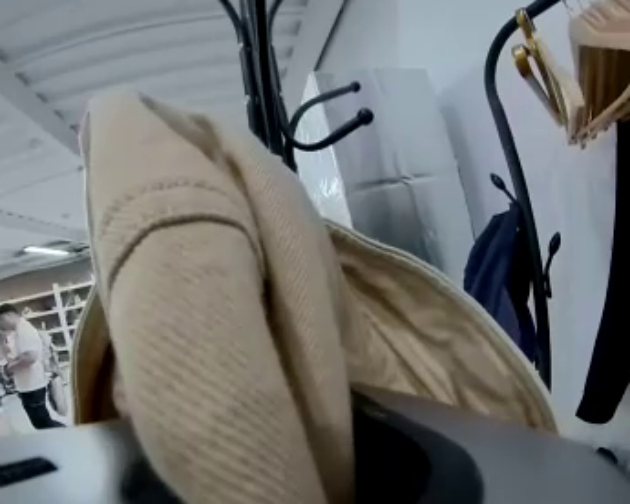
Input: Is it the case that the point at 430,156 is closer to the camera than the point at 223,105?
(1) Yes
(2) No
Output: (1)
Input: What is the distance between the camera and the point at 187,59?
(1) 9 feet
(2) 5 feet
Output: (2)
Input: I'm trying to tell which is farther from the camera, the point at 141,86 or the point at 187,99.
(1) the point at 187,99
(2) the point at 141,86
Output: (1)
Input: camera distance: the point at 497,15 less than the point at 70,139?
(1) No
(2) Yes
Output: (2)
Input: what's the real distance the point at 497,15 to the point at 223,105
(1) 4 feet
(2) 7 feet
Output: (2)
